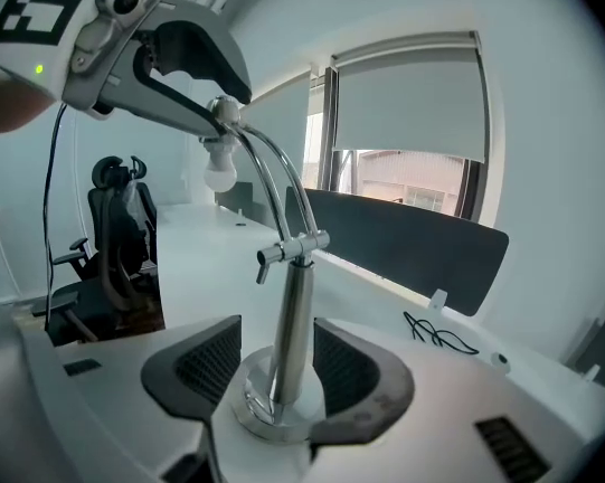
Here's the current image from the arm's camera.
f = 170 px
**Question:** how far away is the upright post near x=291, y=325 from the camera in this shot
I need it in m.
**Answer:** 0.129

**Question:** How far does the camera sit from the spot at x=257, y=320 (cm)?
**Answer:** 33.8

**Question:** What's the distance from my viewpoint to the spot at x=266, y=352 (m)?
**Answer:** 0.245

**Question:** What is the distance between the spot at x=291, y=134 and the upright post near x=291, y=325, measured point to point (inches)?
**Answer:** 43.5

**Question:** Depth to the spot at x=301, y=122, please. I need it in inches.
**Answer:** 34.5

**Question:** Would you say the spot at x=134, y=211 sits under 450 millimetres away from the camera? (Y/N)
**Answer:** N

